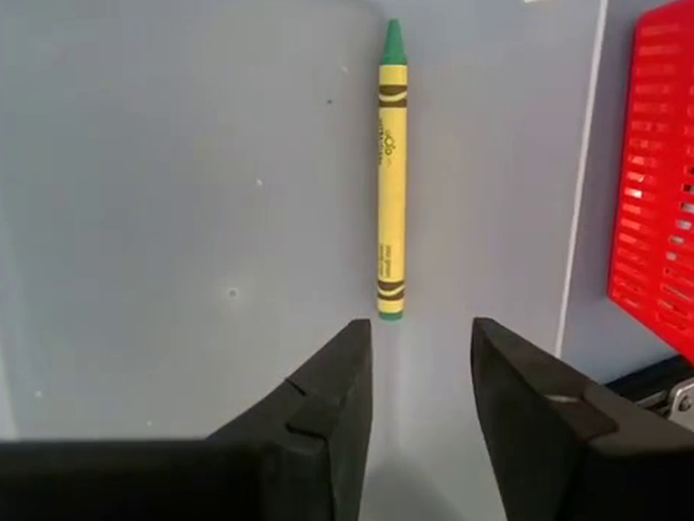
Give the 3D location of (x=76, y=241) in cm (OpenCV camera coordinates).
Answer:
(-6.8, -0.5, 12.7)

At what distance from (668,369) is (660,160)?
0.13 m

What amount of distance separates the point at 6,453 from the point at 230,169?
4.20 inches

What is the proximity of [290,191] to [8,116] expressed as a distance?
0.07 meters

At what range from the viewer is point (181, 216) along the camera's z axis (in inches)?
5.29

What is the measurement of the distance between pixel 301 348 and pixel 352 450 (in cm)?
8.9

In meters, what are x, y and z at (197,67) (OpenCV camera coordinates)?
(-0.038, -0.049, 0.126)

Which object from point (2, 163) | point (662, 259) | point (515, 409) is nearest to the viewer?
point (515, 409)

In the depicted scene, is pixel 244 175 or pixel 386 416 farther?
pixel 386 416

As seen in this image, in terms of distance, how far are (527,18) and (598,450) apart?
0.504 feet

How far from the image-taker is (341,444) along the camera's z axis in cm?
6.5

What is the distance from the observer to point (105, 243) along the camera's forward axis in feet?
0.42

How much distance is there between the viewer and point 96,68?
118 mm

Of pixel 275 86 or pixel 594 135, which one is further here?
pixel 594 135

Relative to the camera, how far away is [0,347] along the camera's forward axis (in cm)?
12.7

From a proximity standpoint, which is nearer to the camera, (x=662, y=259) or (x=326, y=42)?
(x=326, y=42)

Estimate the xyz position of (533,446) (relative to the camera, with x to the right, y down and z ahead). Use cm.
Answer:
(3.0, 3.0, 7.5)

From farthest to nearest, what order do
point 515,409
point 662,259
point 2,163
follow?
point 662,259 > point 2,163 > point 515,409

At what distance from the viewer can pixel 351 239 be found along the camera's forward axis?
15.7 cm

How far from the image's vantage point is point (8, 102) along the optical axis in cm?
11.4

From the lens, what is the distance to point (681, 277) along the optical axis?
7.04 inches

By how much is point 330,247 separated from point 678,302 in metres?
0.14

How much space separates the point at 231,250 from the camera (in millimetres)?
142
